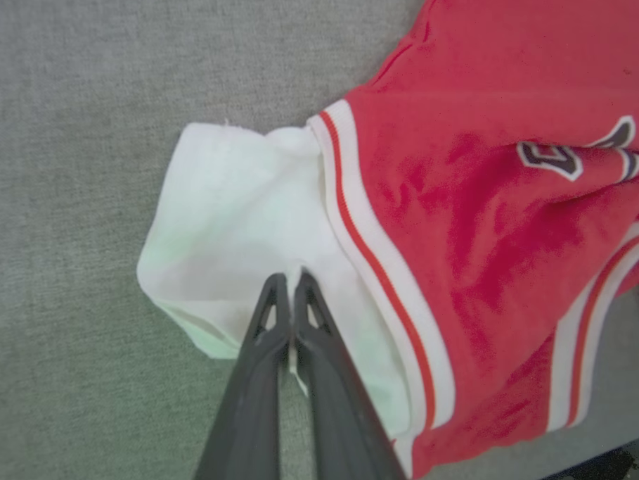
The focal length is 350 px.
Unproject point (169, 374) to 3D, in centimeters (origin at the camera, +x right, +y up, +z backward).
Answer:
(-6.1, -5.5, -13.7)

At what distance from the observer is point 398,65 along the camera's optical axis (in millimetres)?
156

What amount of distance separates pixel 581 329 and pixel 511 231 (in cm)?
6.0

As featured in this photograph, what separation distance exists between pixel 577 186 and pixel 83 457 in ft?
0.79

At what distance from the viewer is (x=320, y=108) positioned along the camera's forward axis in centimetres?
15.1

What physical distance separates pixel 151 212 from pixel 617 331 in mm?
243

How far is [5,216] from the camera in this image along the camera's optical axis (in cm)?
11.8

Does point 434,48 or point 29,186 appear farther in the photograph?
point 434,48

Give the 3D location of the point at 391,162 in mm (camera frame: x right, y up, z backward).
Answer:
(30, 32, -146)

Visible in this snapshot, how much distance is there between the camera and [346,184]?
0.14 metres

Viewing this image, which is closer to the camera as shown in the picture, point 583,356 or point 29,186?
point 29,186

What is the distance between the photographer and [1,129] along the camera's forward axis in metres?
0.12

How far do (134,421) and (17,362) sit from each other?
0.05m

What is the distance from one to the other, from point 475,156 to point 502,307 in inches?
2.58

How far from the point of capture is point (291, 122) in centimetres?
14.8

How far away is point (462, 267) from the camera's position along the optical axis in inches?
5.97

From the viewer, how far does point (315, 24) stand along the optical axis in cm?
15.2

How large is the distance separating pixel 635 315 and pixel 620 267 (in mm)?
53

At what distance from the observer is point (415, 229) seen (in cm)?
14.7

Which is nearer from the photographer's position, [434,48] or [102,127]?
[102,127]

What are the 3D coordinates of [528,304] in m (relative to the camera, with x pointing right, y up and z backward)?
(0.088, -0.027, -0.153)
